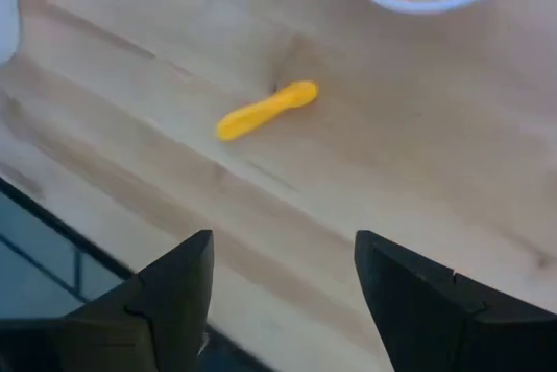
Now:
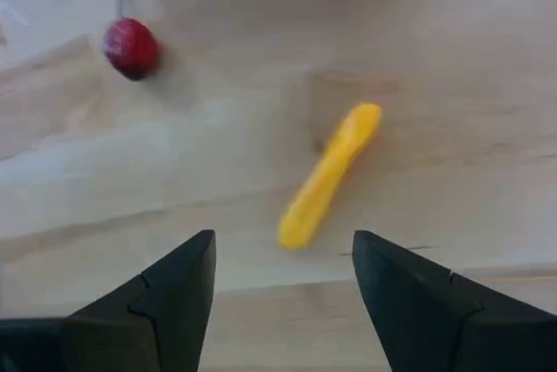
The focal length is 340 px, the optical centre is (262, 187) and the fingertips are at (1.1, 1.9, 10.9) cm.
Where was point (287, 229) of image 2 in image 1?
[222, 126]
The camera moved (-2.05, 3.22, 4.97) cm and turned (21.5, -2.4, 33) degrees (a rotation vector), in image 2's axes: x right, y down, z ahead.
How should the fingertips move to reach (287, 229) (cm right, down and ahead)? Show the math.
Match in image 1: (222, 126)
Lens distortion: small
Corrected for the turn = (222, 126) rotated by (-21.5, 2.4, -33) degrees = (245, 276)
Parallax in y = 276 - 229 = 47 px
Pixels from centre = 276 - 187 = 89 px
Depth = (focal length * move down - pixels from centre * move ahead) / parallax = (340 * 3.22 - 89 * 4.97) / 47 = (1094.8 - 442.33) / 47 = 652.47 / 47 = 13.9 cm
Right of the camera = (x - centre x) * depth / focal length = (287 - 262) * 13.9 / 340 = 1.0 cm
Down from the camera = (y - centre y) * depth / focal length = (229 - 187) * 13.9 / 340 = 1.7 cm
Offset = (right, down, depth) - fingertips = (1.0, 1.7, 13.9) - (1.1, 1.9, 10.9) = (-0.1, -0.2, 3.0) cm
Would closing now pinch that exact spot? no
